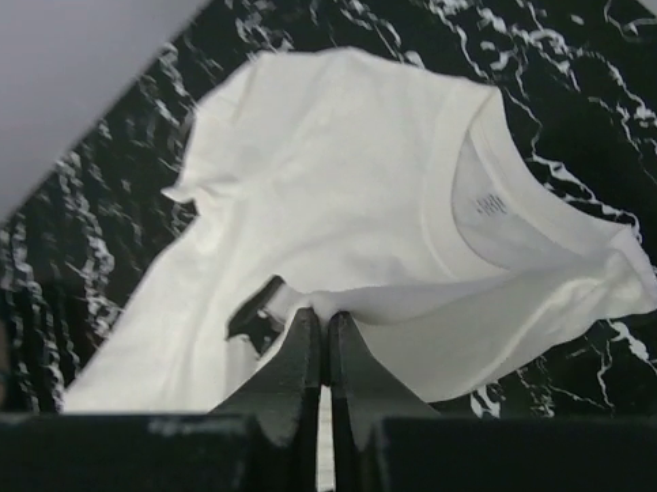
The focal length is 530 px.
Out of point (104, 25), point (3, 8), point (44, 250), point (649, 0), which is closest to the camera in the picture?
point (649, 0)

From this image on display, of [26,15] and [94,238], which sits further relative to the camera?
[94,238]

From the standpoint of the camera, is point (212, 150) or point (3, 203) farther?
point (3, 203)

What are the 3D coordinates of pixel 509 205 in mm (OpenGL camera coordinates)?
(138, 30, -405)

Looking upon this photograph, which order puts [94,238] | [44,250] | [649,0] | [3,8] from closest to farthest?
[649,0]
[3,8]
[94,238]
[44,250]

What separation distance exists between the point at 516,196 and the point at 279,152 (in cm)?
23.8

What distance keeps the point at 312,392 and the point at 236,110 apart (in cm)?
53.0

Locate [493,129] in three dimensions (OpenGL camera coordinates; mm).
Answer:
(131, 93, -425)

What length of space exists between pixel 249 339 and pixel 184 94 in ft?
1.041

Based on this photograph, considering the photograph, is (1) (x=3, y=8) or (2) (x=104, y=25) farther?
(2) (x=104, y=25)

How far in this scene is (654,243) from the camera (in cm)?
35.1

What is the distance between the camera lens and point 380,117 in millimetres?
484

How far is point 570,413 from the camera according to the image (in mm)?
356

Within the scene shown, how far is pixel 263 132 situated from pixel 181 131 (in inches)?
5.00

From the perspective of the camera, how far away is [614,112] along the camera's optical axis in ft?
1.255

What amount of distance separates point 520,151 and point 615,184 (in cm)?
7.3

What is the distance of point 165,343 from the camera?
0.561m

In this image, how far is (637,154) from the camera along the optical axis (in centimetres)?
36.8

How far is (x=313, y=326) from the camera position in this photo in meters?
0.128

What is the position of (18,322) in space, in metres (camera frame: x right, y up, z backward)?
(-0.421, -0.104, -0.717)

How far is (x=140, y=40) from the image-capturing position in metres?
0.661

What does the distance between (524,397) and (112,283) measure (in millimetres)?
477

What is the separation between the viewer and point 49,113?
686 mm
